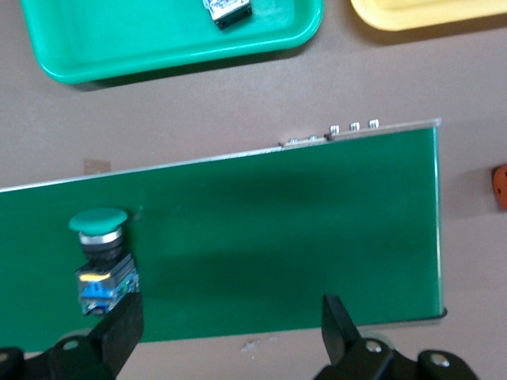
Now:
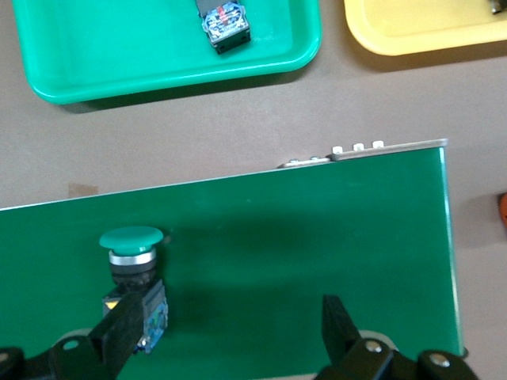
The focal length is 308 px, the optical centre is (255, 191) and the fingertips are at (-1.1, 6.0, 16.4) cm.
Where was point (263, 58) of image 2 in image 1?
[265, 34]
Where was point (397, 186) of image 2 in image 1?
[389, 164]
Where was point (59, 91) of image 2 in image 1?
[67, 71]
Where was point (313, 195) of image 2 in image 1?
[309, 173]
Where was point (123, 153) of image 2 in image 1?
[133, 129]
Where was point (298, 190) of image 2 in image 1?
[295, 169]
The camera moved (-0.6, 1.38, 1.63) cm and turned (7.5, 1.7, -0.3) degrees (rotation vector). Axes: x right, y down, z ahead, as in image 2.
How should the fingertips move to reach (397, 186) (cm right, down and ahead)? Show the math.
Match in image 1: (389, 164)
Lens distortion: small
Corrected for the turn = (389, 164) rotated by (-7.5, -1.7, 0.3) degrees = (378, 205)
Disparity in x = 378 - 397 = -19 px
Pixels from centre = 378 - 255 = 123 px
Depth = (focal length * move right - pixels from centre * move ahead) / disparity = (308 * (-0.6) - 123 * 1.63) / (-19) = (-184.8 - 200.49) / (-19) = -385.29 / (-19) = 20.3 cm
Right of the camera = (x - centre x) * depth / focal length = (397 - 255) * 20.3 / 308 = 9.4 cm
Down from the camera = (y - centre y) * depth / focal length = (186 - 191) * 20.3 / 308 = -0.3 cm
Offset = (right, down, depth) - fingertips = (9.4, -0.3, 20.3) - (-1.1, 6.0, 16.4) = (10.5, -6.3, 3.9) cm
Between the fingers? no
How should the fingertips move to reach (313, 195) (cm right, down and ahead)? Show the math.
Match in image 1: (309, 173)
Lens distortion: small
Corrected for the turn = (309, 173) rotated by (-7.5, -1.7, 0.3) degrees = (300, 214)
Disparity in y = 214 - 195 = 19 px
Pixels from centre = 214 - 191 = 23 px
Depth = (focal length * move down - pixels from centre * move ahead) / disparity = (308 * 1.38 - 23 * 1.63) / 19 = (425.04 - 37.49) / 19 = 387.55 / 19 = 20.4 cm
Right of the camera = (x - centre x) * depth / focal length = (313 - 255) * 20.4 / 308 = 3.8 cm
Down from the camera = (y - centre y) * depth / focal length = (195 - 191) * 20.4 / 308 = 0.3 cm
Offset = (right, down, depth) - fingertips = (3.8, 0.3, 20.4) - (-1.1, 6.0, 16.4) = (4.9, -5.7, 4.0) cm
Between the fingers? no
